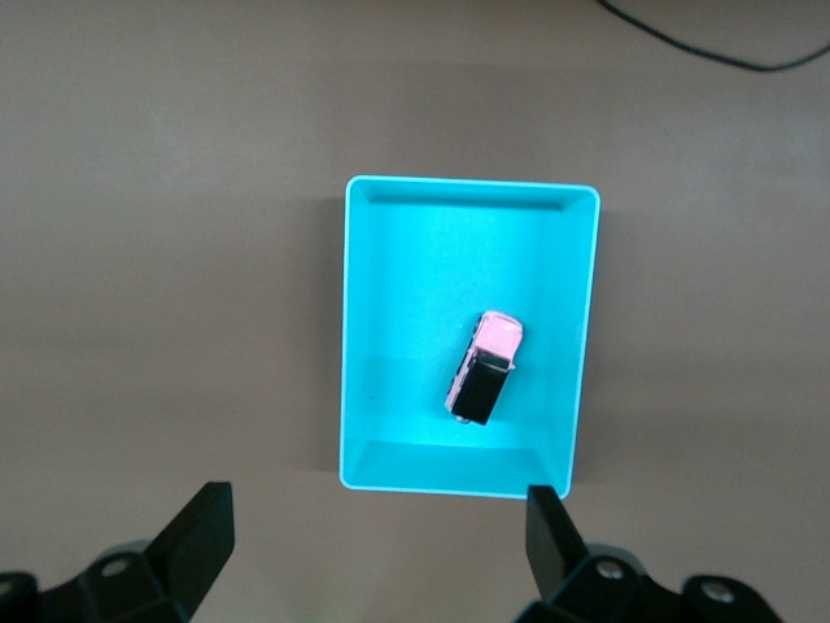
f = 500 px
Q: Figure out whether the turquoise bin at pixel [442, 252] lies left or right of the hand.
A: Right.
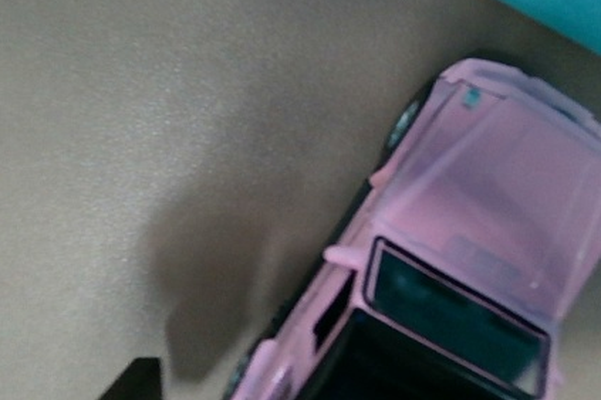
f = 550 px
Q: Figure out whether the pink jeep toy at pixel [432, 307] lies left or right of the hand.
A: Right.
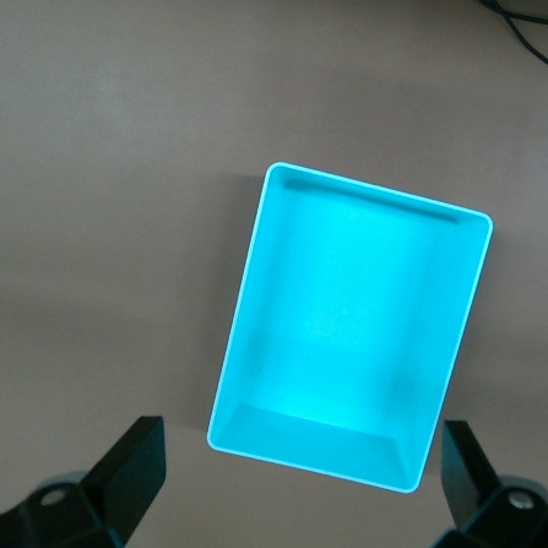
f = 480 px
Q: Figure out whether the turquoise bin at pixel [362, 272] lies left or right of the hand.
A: Right.
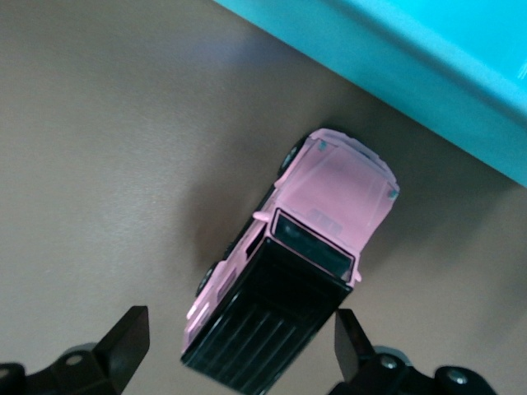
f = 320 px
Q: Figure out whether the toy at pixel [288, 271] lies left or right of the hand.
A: Right.
